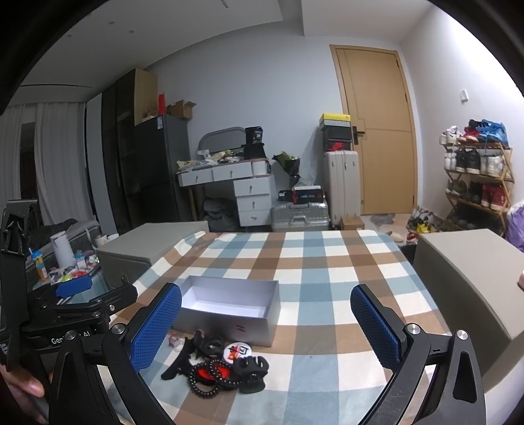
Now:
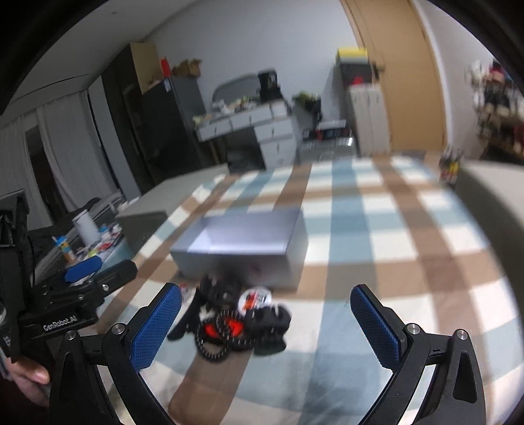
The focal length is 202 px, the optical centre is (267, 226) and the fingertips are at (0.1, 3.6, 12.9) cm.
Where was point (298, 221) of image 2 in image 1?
[275, 291]
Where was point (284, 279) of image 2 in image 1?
[262, 337]
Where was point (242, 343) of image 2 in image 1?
[232, 383]
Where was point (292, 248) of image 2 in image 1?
[270, 314]
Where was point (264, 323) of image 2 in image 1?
[248, 369]
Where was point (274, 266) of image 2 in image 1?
[255, 327]
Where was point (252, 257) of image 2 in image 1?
[236, 318]
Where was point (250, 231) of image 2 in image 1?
[232, 295]
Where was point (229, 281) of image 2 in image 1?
[216, 336]
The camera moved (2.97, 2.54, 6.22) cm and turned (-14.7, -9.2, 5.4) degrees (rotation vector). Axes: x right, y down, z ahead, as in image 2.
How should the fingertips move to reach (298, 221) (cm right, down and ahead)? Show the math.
In image 1: (275, 291)
Lens distortion: too large to triangulate
Depth ≈ 24.7 cm
Right of the camera = (x − centre x) × depth / focal length = (298 − 267) × 24.7 / 202 = 3.8 cm
Down from the camera = (y − centre y) × depth / focal length = (221 − 226) × 24.7 / 202 = -0.6 cm
From the fingertips = (right, down, depth) − fingertips = (3.8, -0.6, 24.7) − (0.1, 3.6, 12.9) = (3.7, -4.2, 11.8) cm
Is that point where the fingertips would close? no
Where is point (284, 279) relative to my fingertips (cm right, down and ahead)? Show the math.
In image 1: (262, 337)
Lens distortion: noticeable, but triangulation still works here
Without the rotation = (262, 337) rotated by (14.7, 9.2, -5.4) degrees = (301, 276)
Shift in x = 301 − 284 = 17 px
Pixels from centre = 301 − 267 = 34 px
Depth = (focal length × move right − pixels from centre × move ahead) / shift = (202 × 2.97 − 34 × 6.22) / 17 = (599.94 − 211.48) / 17 = 388.46 / 17 = 22.9 cm
Right of the camera = (x − centre x) × depth / focal length = (284 − 267) × 22.9 / 202 = 1.9 cm
Down from the camera = (y − centre y) × depth / focal length = (279 − 226) × 22.9 / 202 = 6.0 cm
From the fingertips = (right, down, depth) − fingertips = (1.9, 6.0, 22.9) − (0.1, 3.6, 12.9) = (1.8, 2.4, 10.0) cm
Is that point where the fingertips would close? no
